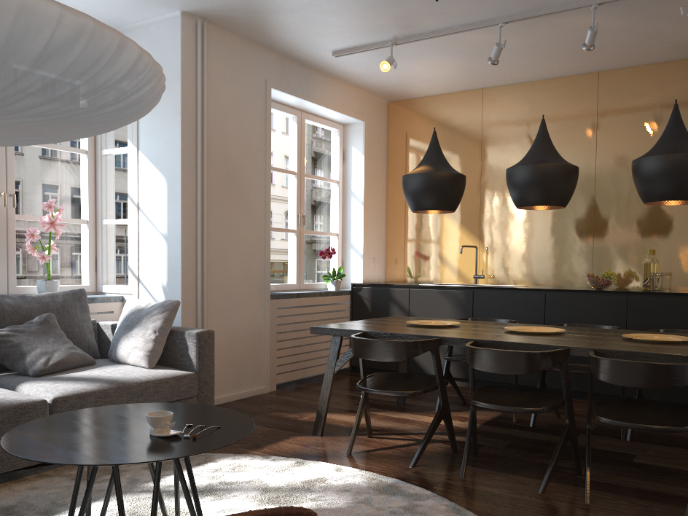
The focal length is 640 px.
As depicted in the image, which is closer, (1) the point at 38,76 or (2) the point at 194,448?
(1) the point at 38,76

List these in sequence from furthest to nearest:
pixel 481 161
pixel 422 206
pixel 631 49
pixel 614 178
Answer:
1. pixel 481 161
2. pixel 614 178
3. pixel 631 49
4. pixel 422 206

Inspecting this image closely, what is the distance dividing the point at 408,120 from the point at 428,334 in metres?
3.70

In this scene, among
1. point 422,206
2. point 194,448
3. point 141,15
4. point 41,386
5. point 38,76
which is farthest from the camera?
point 141,15

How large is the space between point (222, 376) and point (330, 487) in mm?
2083

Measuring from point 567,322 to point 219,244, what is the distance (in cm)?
281

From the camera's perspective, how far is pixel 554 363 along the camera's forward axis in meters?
3.02

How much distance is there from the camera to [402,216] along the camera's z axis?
22.3ft

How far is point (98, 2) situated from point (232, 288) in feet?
7.05

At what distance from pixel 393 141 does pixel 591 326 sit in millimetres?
3204

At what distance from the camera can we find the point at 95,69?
5.45 ft

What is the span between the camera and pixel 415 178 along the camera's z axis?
403 centimetres

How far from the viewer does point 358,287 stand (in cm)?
625

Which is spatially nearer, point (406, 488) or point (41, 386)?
point (406, 488)

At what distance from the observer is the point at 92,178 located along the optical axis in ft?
16.6

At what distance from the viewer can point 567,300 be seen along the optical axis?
515 cm

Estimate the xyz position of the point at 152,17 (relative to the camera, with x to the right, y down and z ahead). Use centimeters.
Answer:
(-135, -169, 469)

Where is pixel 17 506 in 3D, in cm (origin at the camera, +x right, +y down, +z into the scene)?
(-140, 107, 273)

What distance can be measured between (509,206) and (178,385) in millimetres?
3711

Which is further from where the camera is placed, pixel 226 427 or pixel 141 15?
pixel 141 15

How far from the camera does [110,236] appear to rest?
30.3 metres

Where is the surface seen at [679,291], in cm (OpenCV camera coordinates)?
(265, 26, 505)

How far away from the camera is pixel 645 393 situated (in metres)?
4.80
